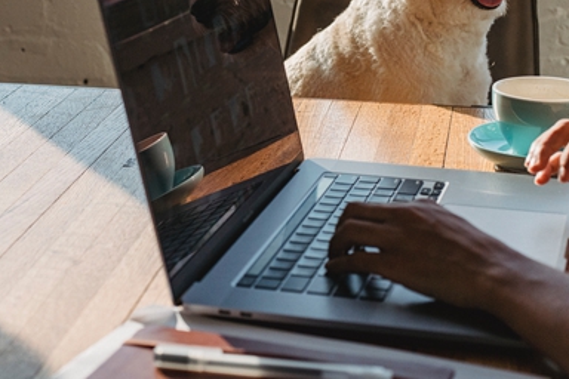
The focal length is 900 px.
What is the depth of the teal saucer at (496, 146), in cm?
121.5
